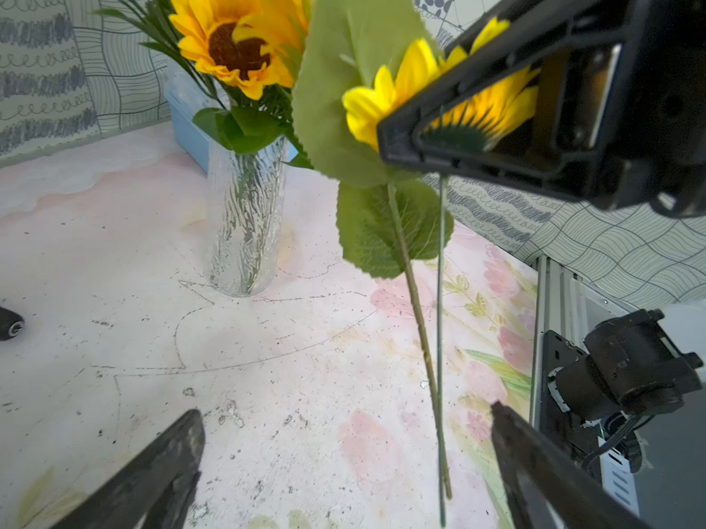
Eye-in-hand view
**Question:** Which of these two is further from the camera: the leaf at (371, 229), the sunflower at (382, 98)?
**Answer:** The leaf

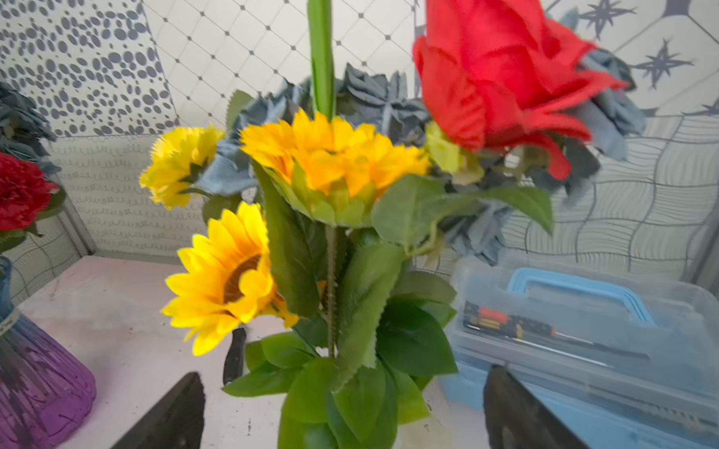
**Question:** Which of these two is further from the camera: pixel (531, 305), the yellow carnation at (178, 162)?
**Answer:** Pixel (531, 305)

